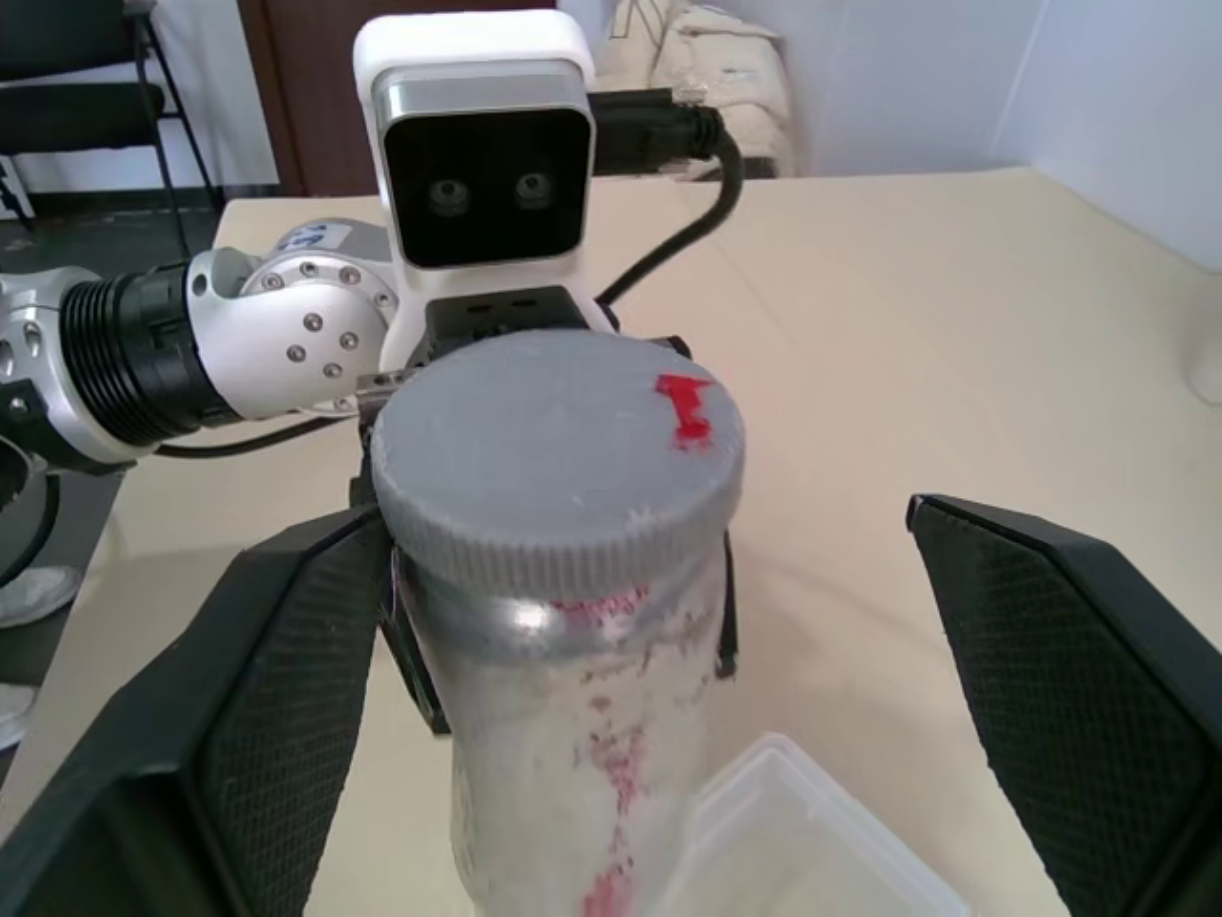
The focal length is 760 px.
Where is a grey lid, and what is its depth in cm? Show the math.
Position in the image: (541, 472)
Edge pixels: (373, 465), (741, 465)
Span in the image = 741 - 373 = 368 px
Real span ≈ 4.3 cm
Depth = focal length × real span / span in the image = 760 × 4.3 / 368 = 8.9 cm
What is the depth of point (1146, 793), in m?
0.062
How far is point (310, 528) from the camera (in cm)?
8.7
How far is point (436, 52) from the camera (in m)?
0.135
